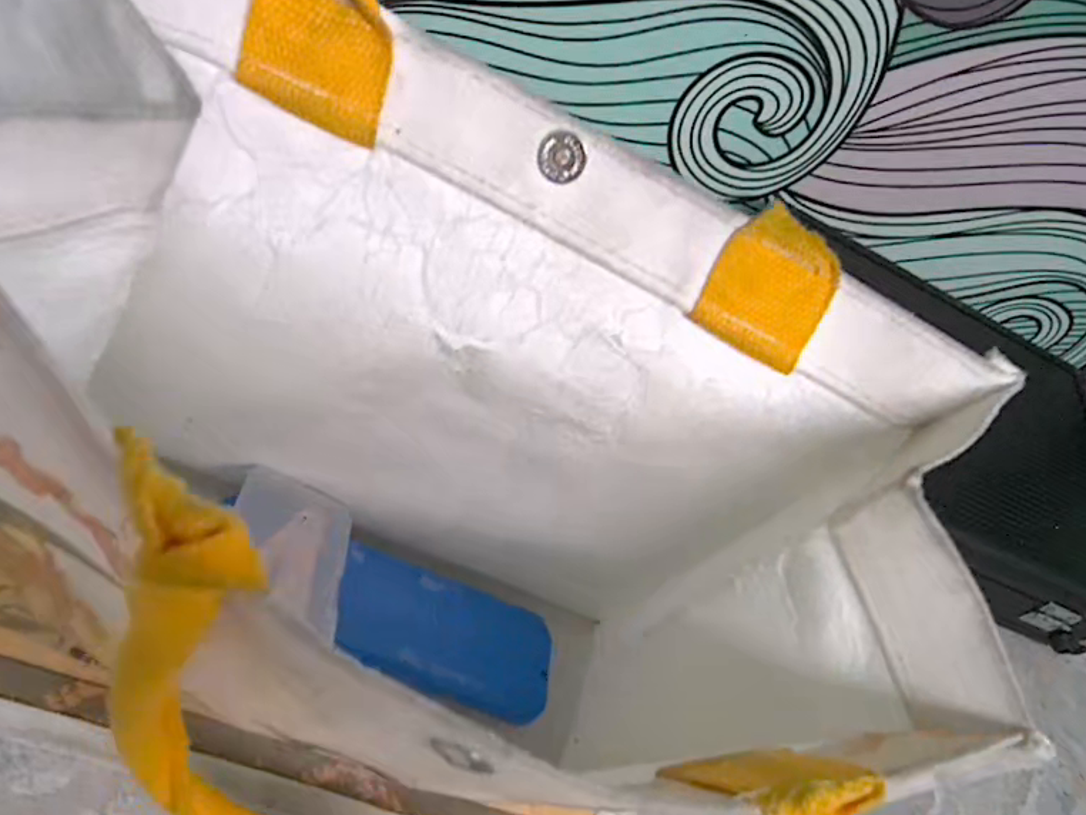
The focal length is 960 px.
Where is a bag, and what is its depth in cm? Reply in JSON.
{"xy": [230, 222], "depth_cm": 26.5}
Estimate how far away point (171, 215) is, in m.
0.261
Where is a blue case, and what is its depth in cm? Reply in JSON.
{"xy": [448, 639], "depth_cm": 40.4}
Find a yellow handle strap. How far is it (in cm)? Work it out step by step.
Pixel: (315, 63)
Opposite edges: (248, 10), (391, 40)
Size in pixels = sqrt((391 - 248)^2 + (40 - 10)^2) = 146 px
Real size: about 3.7 cm
Depth = focal length * real size / size in pixels = 960 * 3.7 / 146 = 24.3 cm
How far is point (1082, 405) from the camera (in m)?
0.689
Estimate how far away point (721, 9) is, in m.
0.537
